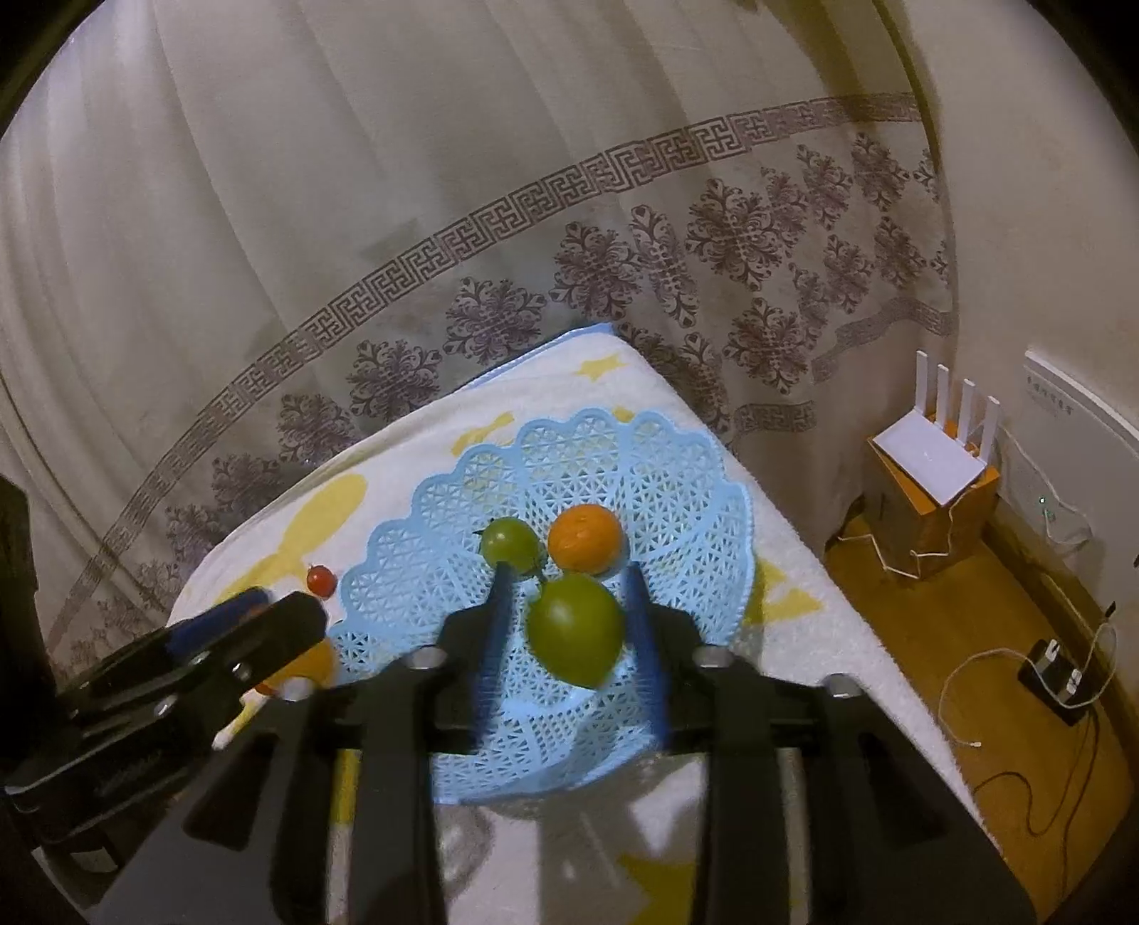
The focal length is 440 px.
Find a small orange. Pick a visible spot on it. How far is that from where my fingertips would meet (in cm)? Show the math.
Where the fingertips would meet: pixel (569, 586), depth ≈ 12.9 cm
Small orange: pixel (586, 538), depth ≈ 21.5 cm
Ahead = object depth - fingertip depth = 21.5 - 12.9 = 8.6 cm
Right of the fingertips ≈ 0.9 cm
Down from the fingertips ≈ -0.1 cm
Total distance = sqrt(ahead^2 + right^2 + down^2) = sqrt(8.6^2 + 0.9^2 + (-0.1)^2) = 8.6 cm
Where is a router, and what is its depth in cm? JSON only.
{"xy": [940, 442], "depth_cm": 62.7}
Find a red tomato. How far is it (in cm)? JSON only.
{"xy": [321, 580], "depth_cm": 33.0}
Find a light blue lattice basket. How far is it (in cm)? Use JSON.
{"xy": [442, 527], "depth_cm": 26.9}
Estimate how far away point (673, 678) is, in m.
0.08
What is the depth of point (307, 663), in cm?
16.4
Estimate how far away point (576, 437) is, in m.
0.26
